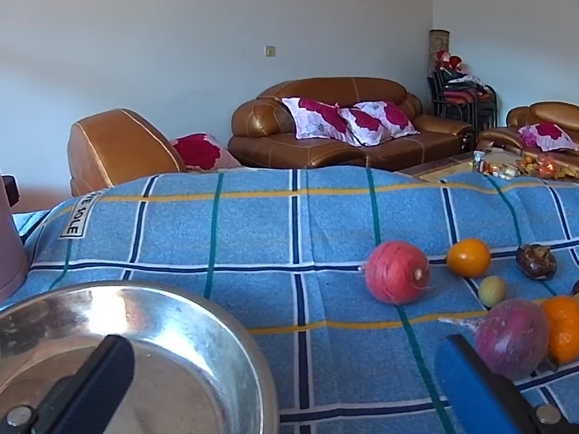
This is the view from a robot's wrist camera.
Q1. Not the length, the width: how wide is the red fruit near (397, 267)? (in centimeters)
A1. 4.9 cm.

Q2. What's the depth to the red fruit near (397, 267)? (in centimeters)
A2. 25.4 cm.

